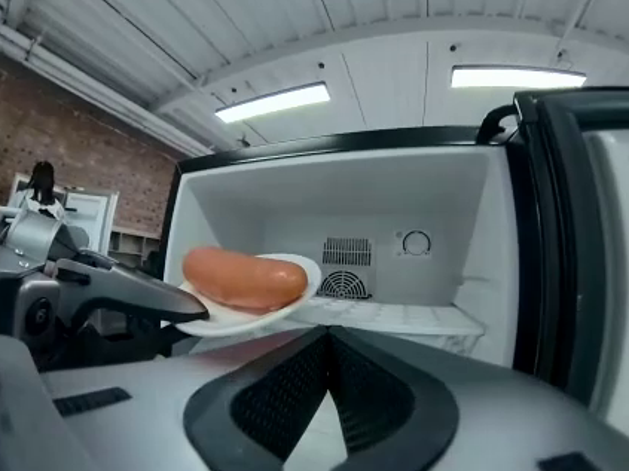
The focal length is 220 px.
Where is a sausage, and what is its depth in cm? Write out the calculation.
Location: (241, 281)
Edges: (238, 308), (248, 256)
Apparent size = √((248 - 238)² + (308 - 256)²) = 53 px
Real size ≈ 4.0 cm
Depth = focal length · real size / apparent size = 220 · 4.0 / 53 = 16.6 cm
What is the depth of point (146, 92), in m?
2.08
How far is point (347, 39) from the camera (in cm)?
138.9
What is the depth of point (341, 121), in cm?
271.1
